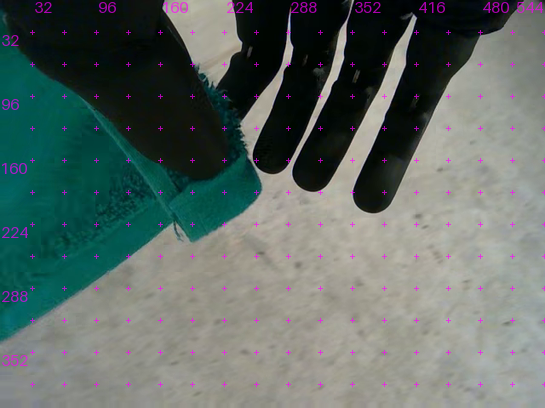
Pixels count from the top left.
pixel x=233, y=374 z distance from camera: 44.1 cm.
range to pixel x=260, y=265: 49.2 cm.
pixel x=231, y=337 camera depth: 45.4 cm.
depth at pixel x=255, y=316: 46.9 cm.
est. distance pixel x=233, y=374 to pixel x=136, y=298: 16.3 cm.
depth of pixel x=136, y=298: 44.3 cm.
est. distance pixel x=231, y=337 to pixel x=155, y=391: 11.3 cm.
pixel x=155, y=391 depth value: 41.6 cm.
